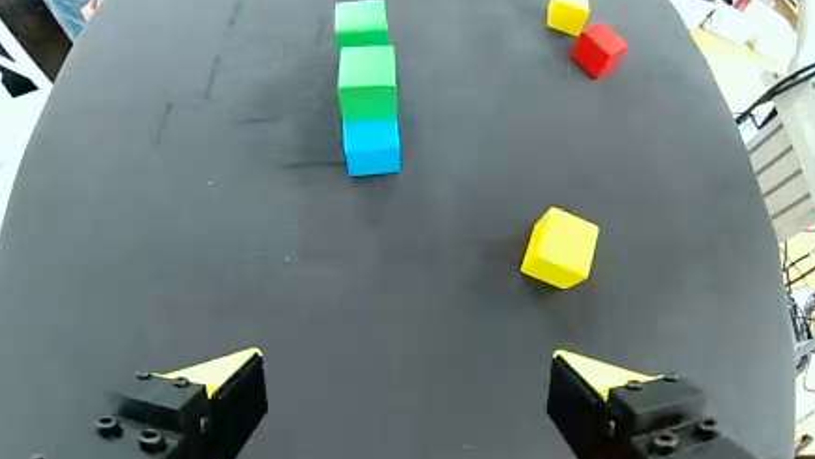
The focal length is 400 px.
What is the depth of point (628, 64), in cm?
28.5
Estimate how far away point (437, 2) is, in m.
0.303
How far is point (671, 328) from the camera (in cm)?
20.0
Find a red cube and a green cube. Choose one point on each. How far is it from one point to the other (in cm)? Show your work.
Red cube: at (602, 49), depth: about 25.1 cm
Green cube: at (364, 68), depth: about 19.6 cm
Offset across the image: about 17.5 cm
Depth offset = 25.1 - 19.6 = 5.5 cm
Distance = sqrt(offset across the image^2 + depth offset^2) = sqrt(17.5^2 + 5.5^2) = 18.3 cm
